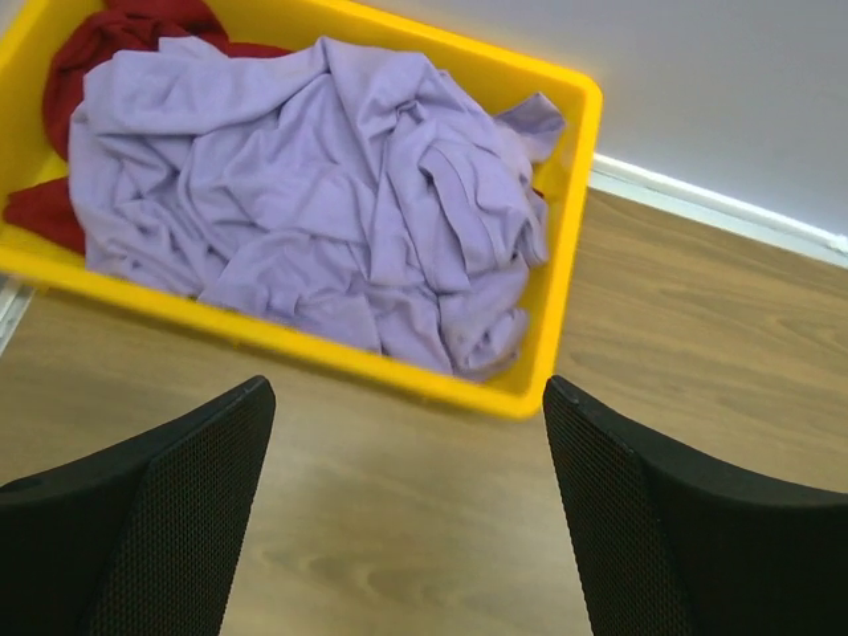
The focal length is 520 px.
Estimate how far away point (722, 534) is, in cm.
6.1
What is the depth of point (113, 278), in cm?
27.7
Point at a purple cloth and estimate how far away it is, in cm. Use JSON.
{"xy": [325, 191], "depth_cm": 32.3}
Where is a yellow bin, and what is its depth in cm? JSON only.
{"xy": [498, 78], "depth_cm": 36.9}
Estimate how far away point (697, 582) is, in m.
0.067
